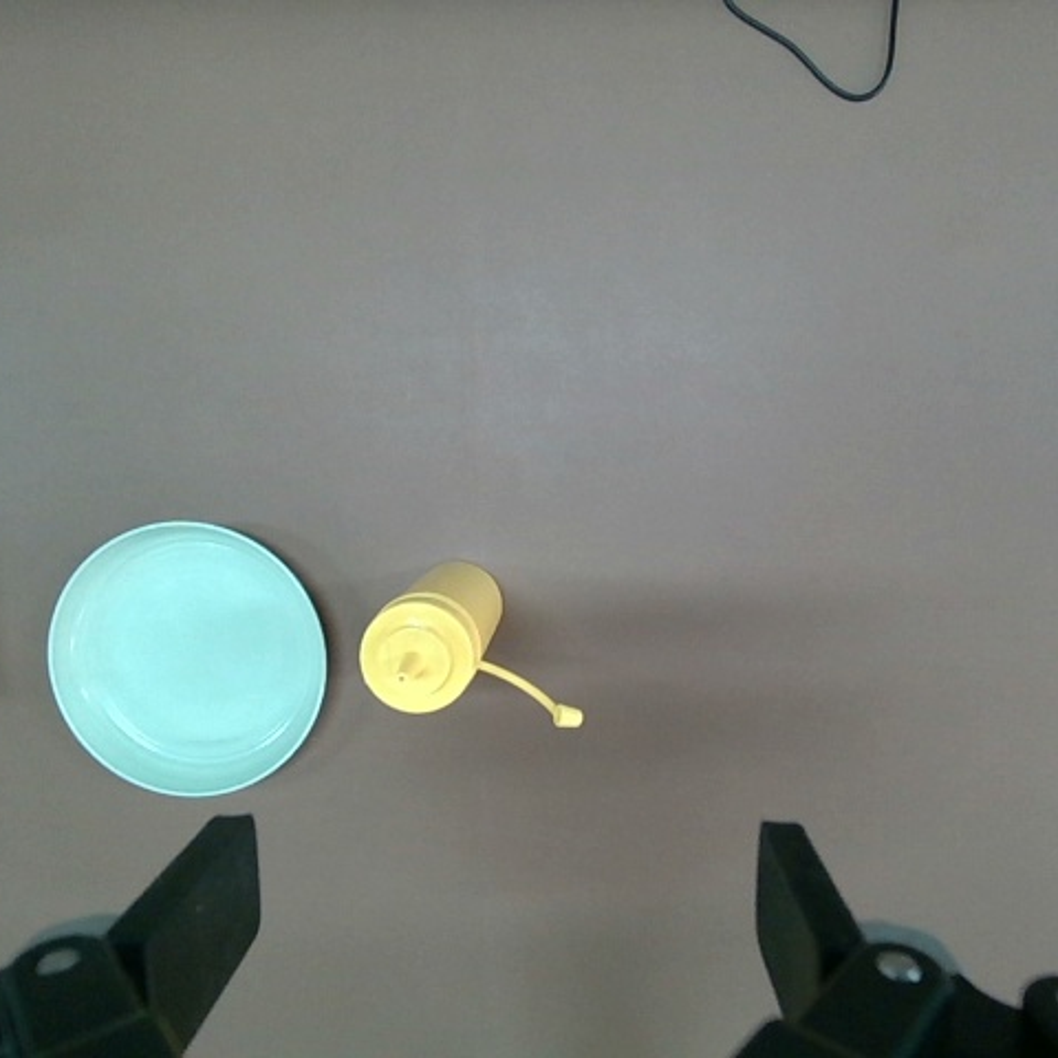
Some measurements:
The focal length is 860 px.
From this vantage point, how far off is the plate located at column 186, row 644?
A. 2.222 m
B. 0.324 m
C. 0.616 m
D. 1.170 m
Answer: C
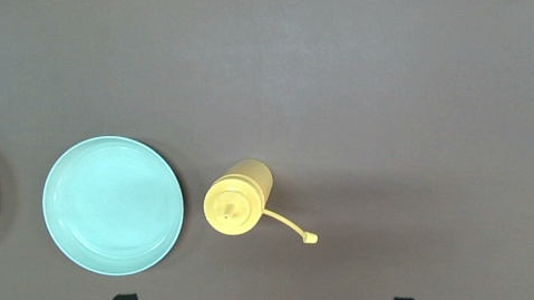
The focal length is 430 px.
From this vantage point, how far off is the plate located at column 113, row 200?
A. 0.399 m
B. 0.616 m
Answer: B
